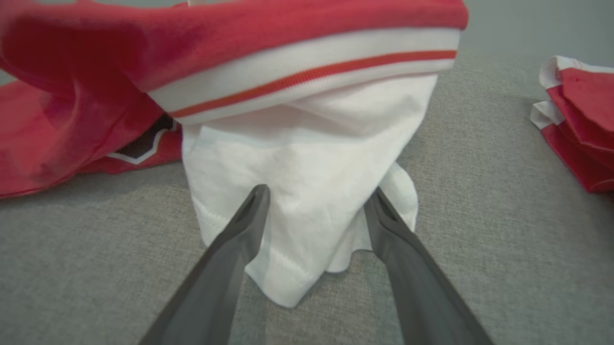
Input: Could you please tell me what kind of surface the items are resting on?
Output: They are resting on a plain grey surface with a slightly textured look.
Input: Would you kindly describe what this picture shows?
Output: Two dark gripper fingers reach toward a crumpled piece of red and white fabric on a grey surface, with another folded red and white item at the right edge.
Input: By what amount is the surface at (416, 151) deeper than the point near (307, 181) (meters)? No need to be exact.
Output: About 0.05 meters.
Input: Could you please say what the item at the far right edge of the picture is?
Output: Folded red and white fabric
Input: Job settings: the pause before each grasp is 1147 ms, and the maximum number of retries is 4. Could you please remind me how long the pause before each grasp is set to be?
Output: The pause before each grasp is set to 1147 ms.
